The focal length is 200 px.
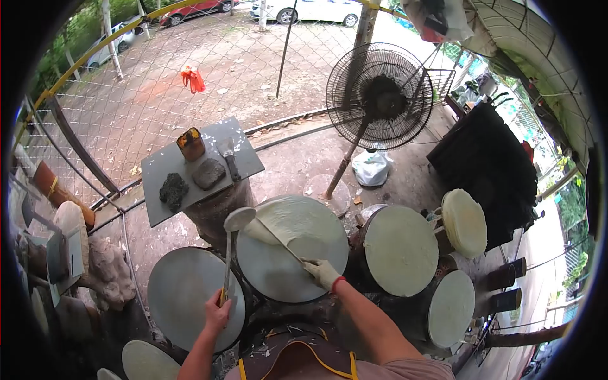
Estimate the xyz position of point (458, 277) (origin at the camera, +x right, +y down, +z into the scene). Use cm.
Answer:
(69.6, 38.5, 61.3)

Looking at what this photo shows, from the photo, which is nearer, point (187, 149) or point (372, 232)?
point (187, 149)

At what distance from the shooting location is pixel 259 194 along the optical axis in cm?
163.1

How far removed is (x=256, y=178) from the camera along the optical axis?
5.553ft

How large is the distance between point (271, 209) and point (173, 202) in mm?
358

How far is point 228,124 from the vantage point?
75.8 centimetres

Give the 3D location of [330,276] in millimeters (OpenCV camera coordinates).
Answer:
(70, 235, 512)

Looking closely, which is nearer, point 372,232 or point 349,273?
point 372,232

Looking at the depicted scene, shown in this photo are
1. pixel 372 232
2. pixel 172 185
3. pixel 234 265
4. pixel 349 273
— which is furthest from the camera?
pixel 349 273

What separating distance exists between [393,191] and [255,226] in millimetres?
1683

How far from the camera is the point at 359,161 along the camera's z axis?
185.5cm

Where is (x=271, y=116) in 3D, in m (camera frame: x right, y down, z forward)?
(-0.412, -0.924, 2.212)

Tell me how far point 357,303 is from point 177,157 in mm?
772

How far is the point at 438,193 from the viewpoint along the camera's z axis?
2176 millimetres

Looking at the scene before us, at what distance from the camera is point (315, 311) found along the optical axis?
1.22 m

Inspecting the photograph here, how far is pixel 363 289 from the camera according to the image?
80.4 centimetres

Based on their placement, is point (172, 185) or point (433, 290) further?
point (433, 290)

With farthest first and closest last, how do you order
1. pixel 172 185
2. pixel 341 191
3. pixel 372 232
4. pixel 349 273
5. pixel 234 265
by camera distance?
1. pixel 341 191
2. pixel 349 273
3. pixel 372 232
4. pixel 234 265
5. pixel 172 185

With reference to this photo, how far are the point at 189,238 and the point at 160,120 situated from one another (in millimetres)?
1963

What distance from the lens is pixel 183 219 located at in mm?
1385

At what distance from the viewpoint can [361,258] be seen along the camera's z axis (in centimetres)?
69.4

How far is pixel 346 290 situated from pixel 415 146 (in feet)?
8.37

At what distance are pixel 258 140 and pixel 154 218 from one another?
1.50 meters
